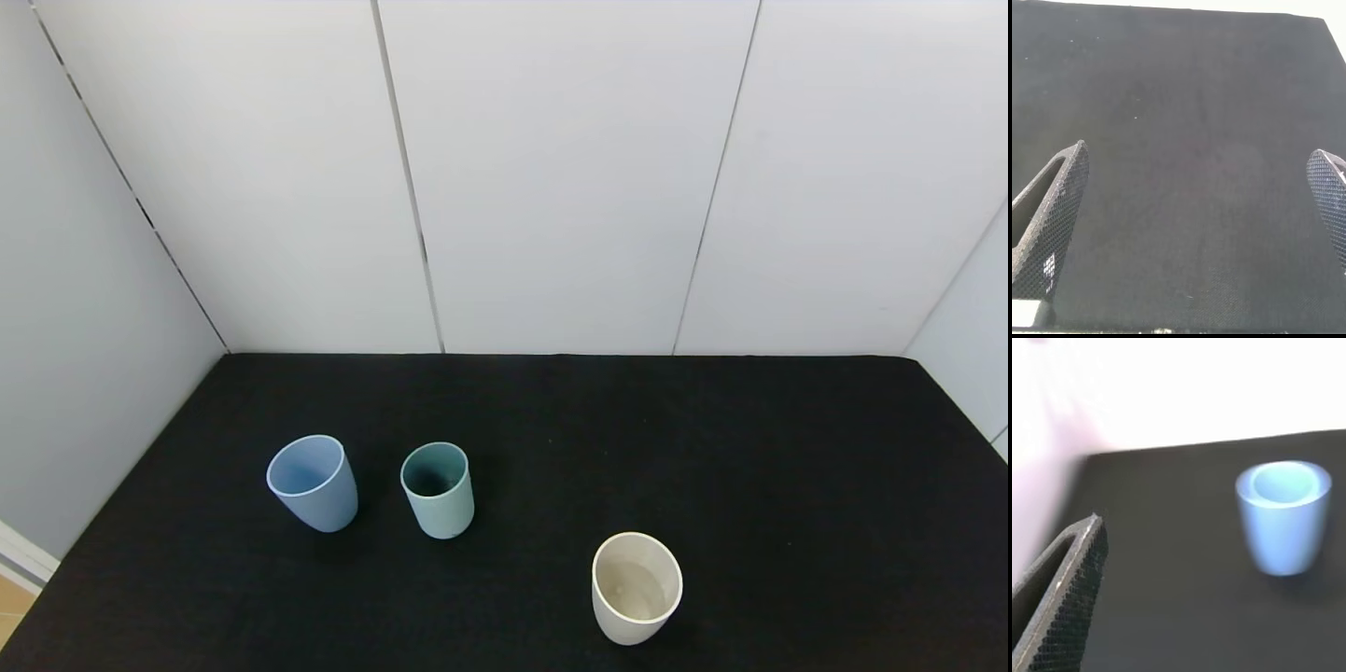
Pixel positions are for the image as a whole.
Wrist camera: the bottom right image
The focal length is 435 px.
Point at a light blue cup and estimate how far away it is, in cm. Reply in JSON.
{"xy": [1284, 515], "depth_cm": 40.0}
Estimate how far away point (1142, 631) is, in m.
0.436
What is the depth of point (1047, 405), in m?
0.640
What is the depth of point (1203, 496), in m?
0.605
